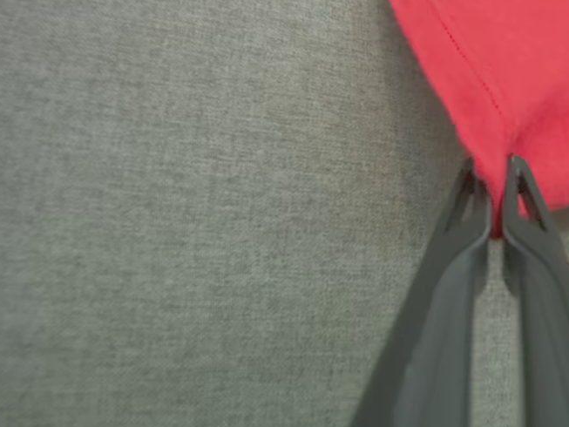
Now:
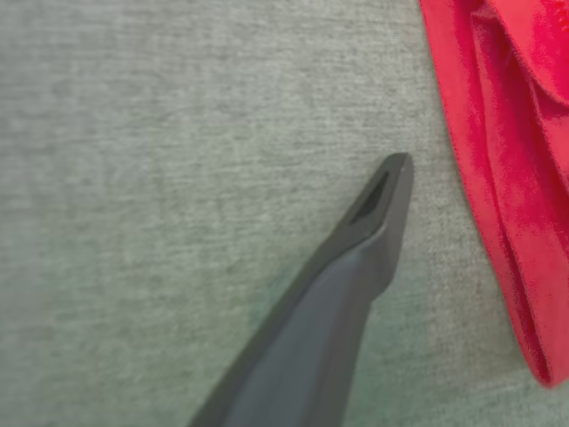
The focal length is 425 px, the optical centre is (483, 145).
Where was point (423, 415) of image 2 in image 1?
[337, 324]
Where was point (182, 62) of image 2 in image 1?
[224, 51]
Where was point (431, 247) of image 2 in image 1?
[365, 198]
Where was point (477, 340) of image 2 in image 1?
[388, 275]
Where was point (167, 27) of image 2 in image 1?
[220, 31]
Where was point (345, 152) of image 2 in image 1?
[316, 124]
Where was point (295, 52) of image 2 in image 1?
[296, 59]
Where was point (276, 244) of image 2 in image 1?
[257, 171]
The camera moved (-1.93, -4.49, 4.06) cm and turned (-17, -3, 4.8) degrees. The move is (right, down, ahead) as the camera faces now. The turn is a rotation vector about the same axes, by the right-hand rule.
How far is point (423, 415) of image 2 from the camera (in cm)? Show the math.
Match in image 1: (337, 324)
Lens distortion: small
Corrected for the turn = (337, 324) rotated by (17, 3, -4.8) degrees = (381, 196)
Disparity in y = 196 - 415 = -219 px
Pixels from centre = 196 - 145 = 51 px
Depth = (focal length * move down - pixels from centre * move ahead) / disparity = (425 * (-4.49) - 51 * 4.06) / (-219) = (-1908.25 - 207.06) / (-219) = -2115.31 / (-219) = 9.7 cm
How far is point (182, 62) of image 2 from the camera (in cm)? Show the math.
Match in image 1: (224, 51)
Lens distortion: too large to triangulate
Estimated depth ≈ 8.4 cm
